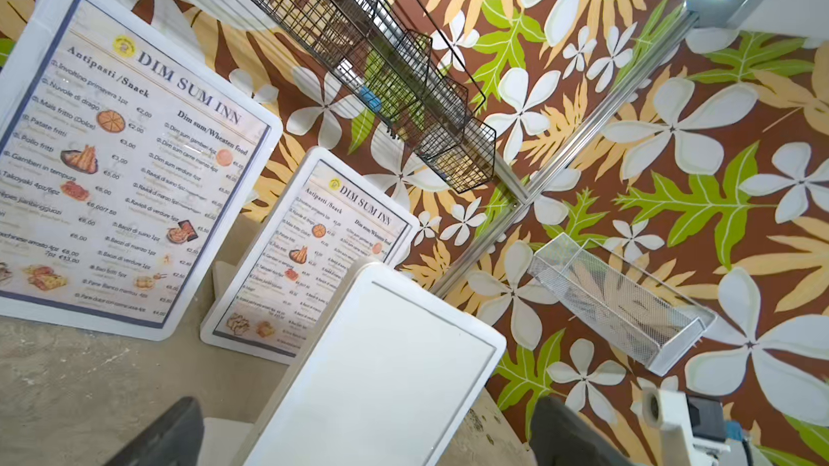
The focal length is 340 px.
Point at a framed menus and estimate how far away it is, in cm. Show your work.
Pixel: (103, 172)
Edge pixels: (24, 318), (173, 43)
Apparent size = sqrt((173 - 24)^2 + (318 - 43)^2) = 313 px
Actual size ≈ 21.9 cm
Distance = focal length * actual size / apparent size = 340 * 21.9 / 313 = 23.8 cm
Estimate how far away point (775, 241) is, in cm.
60.4
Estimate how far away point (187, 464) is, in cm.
8.7
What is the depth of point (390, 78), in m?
0.609
